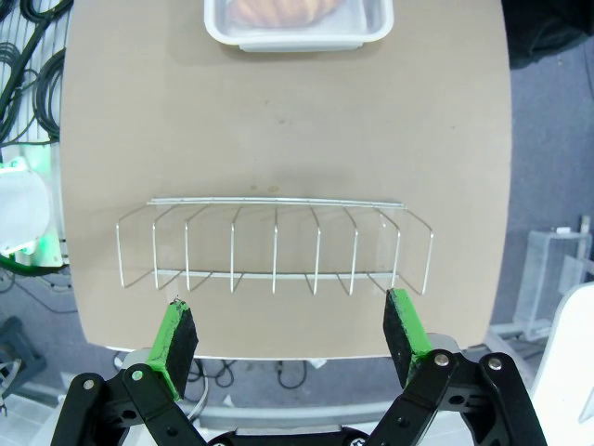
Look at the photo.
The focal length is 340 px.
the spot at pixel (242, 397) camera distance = 148 cm
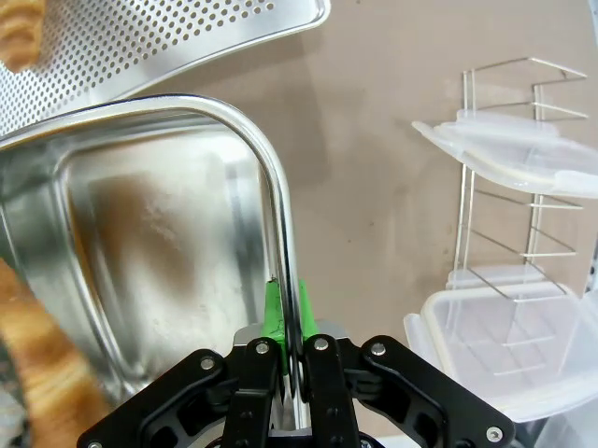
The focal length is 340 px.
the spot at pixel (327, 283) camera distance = 32 cm
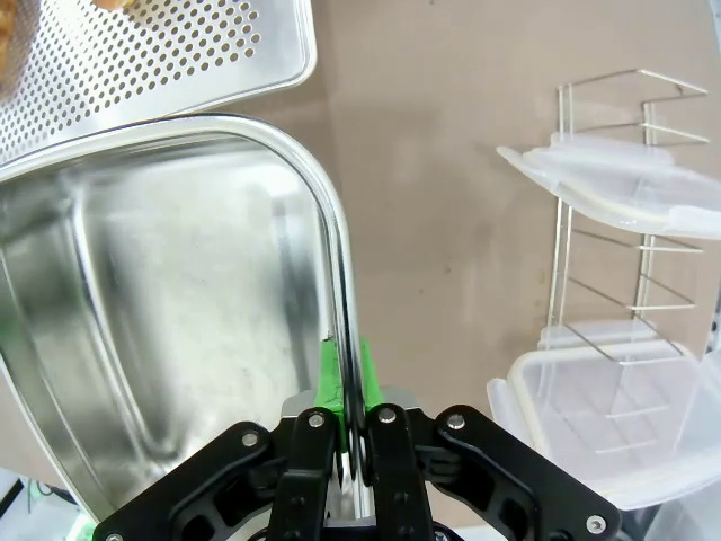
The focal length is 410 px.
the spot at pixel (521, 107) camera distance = 28 cm
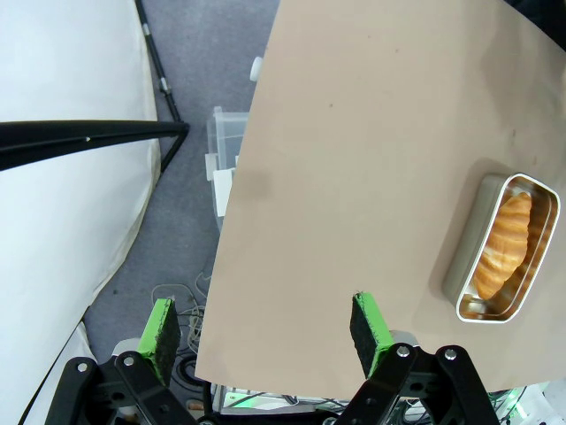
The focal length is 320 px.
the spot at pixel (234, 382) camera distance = 40 cm
